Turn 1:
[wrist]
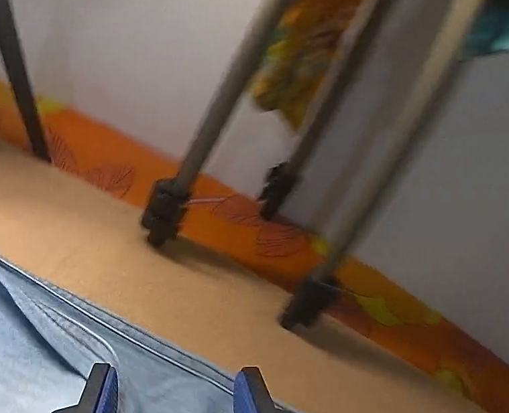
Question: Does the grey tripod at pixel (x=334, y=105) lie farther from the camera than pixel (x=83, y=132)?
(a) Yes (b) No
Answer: (b) No

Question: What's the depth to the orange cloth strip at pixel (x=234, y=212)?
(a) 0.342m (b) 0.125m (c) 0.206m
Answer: (a) 0.342m

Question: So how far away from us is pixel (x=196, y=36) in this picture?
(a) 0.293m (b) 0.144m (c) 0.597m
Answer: (a) 0.293m

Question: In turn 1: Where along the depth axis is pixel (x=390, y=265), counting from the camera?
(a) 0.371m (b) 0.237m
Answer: (a) 0.371m

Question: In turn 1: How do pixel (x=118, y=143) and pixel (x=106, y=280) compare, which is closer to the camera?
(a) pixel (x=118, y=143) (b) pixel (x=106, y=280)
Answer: (b) pixel (x=106, y=280)

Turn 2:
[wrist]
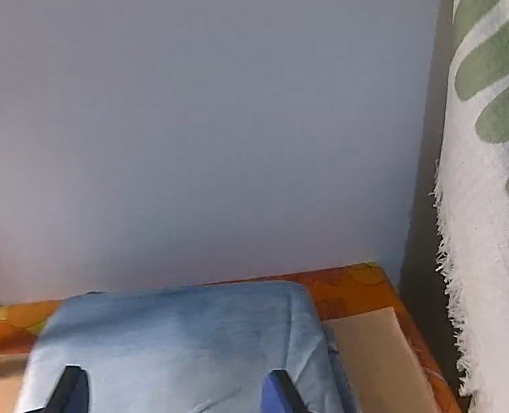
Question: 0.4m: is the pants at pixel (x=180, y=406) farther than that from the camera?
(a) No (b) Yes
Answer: (a) No

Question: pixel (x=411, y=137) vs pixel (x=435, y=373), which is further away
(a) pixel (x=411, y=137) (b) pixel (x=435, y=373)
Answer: (a) pixel (x=411, y=137)

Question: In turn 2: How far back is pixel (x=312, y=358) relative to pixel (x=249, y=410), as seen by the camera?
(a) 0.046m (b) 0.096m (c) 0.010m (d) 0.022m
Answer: (a) 0.046m

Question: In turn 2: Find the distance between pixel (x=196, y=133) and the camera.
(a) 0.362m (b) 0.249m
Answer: (a) 0.362m

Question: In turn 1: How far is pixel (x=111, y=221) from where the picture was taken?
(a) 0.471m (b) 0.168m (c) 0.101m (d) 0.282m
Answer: (d) 0.282m

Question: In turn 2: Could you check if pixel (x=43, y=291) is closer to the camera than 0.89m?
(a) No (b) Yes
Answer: (b) Yes

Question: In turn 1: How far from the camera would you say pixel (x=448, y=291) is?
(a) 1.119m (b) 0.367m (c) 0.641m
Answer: (b) 0.367m

